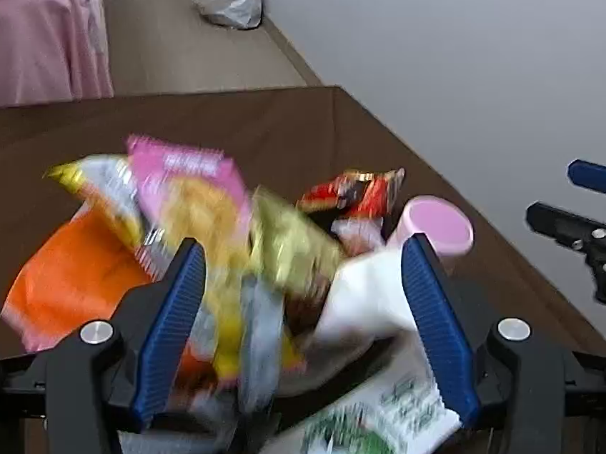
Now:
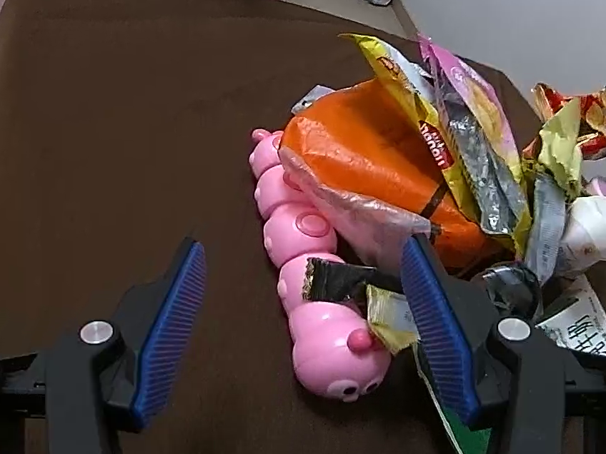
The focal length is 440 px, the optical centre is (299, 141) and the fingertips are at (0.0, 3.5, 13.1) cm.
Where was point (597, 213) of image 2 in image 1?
[361, 286]
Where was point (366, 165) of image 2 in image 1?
[84, 301]
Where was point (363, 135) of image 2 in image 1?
[87, 268]
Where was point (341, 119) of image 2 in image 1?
[68, 255]
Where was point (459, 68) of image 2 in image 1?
[159, 174]
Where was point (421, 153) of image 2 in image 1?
[137, 272]
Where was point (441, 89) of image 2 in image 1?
[140, 204]
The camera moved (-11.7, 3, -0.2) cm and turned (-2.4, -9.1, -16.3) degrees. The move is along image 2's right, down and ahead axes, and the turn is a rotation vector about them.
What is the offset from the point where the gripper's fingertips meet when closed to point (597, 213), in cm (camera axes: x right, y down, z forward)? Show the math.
Match in image 1: (361, 286)
Lens distortion: too large to triangulate
Estimated depth: about 18.5 cm
Right of the camera: about 15.2 cm
Down from the camera: about 3.6 cm
Offset = (right, down, depth) - fingertips = (15.2, 3.6, 18.5) - (0.0, 3.5, 13.1) = (15.2, 0.1, 5.4) cm
Between the fingers? no
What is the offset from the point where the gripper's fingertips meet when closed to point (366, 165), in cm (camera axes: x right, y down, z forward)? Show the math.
Match in image 1: (84, 301)
Lens distortion: too large to triangulate
Estimated depth: about 18.9 cm
Right of the camera = (x - centre x) * depth / focal length = (366 - 299) * 18.9 / 440 = 2.9 cm
Down from the camera = (y - centre y) * depth / focal length = (165 - 141) * 18.9 / 440 = 1.0 cm
Offset = (right, down, depth) - fingertips = (2.9, 1.0, 18.9) - (0.0, 3.5, 13.1) = (2.9, -2.5, 5.8) cm
Between the fingers? no
